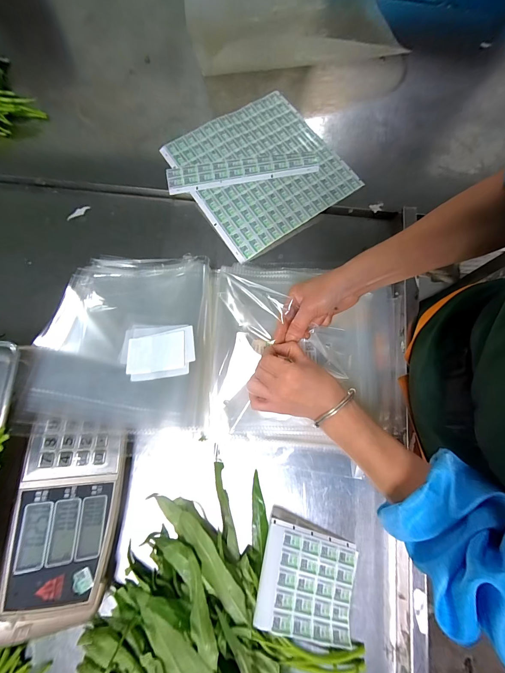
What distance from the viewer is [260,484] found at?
41.2 centimetres

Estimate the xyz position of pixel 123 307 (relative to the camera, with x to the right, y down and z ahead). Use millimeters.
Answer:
(-207, -46, 448)

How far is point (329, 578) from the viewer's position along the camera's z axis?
368mm

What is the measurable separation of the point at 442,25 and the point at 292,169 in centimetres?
60.6

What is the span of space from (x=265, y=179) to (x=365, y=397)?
427 mm

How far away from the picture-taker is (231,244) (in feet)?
1.65

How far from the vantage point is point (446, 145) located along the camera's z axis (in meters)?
0.56

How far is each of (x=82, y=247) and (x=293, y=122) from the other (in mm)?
477

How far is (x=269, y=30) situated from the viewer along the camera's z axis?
658 mm

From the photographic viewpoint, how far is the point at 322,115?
0.57m

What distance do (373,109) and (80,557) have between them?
90.2cm

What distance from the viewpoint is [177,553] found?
14.58 inches

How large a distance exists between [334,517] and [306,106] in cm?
75.6

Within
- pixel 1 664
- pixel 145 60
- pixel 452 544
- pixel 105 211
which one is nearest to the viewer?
pixel 452 544

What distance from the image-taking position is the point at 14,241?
508mm

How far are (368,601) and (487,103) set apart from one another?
0.94 m

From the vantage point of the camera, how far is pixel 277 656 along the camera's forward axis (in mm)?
344

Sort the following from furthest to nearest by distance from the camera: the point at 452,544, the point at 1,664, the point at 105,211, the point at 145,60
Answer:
1. the point at 145,60
2. the point at 105,211
3. the point at 1,664
4. the point at 452,544

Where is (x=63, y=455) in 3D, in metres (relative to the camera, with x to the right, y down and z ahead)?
(-0.242, 0.152, 0.358)

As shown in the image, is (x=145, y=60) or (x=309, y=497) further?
(x=145, y=60)

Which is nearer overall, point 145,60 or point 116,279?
point 116,279

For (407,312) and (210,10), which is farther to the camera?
(210,10)

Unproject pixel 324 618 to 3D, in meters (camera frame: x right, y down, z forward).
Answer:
(0.089, 0.349, 0.345)
